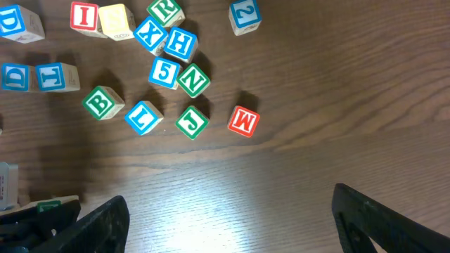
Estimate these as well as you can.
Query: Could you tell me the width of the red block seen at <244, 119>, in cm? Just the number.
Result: 3.2
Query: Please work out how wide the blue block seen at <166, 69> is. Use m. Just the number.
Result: 0.030
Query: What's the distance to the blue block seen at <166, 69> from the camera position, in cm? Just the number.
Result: 26.5
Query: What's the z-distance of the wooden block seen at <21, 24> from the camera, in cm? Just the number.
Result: 25.6
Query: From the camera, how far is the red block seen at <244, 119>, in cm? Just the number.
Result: 27.3
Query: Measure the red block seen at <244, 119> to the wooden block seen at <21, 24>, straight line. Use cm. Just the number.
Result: 27.6
